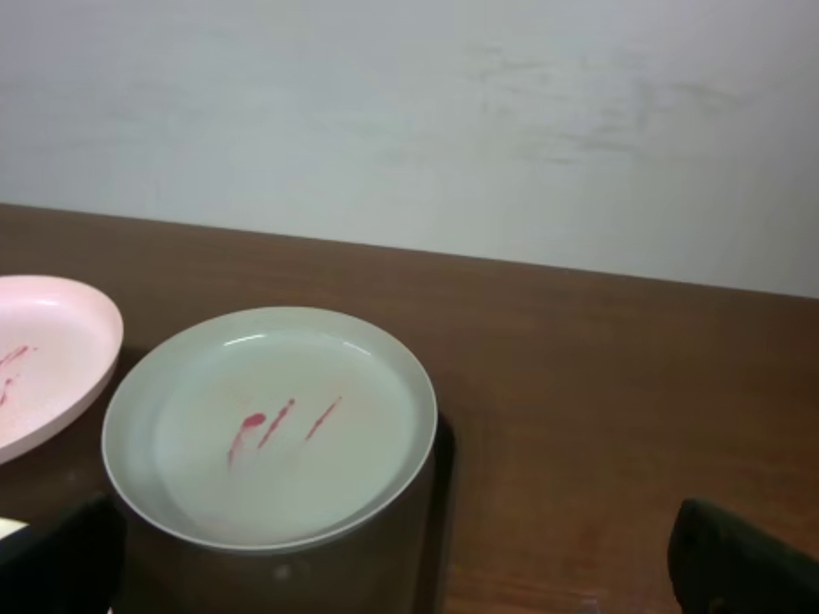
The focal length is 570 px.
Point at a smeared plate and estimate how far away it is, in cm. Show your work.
Pixel: (270, 417)
Opposite edges: (105, 430), (433, 430)
Apparent size = 433 - 105 = 328 px
Physical size ≈ 18.4 cm
Depth = focal length · physical size / apparent size = 570 · 18.4 / 328 = 32.0 cm
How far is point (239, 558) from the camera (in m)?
0.28
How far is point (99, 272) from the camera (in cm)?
54.6
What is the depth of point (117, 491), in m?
0.28
